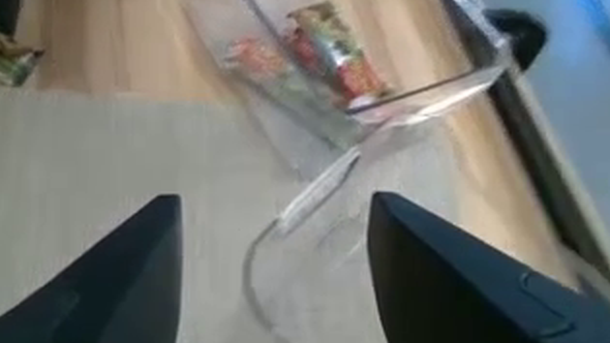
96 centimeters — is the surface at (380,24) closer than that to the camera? Yes.
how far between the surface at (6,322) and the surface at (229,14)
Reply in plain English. Best guess: 49 centimeters.
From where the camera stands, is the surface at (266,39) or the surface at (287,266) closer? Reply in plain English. The surface at (287,266).
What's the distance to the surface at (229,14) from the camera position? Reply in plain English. Somewhere near 53 centimeters.
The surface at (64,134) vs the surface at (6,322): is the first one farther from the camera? Yes.
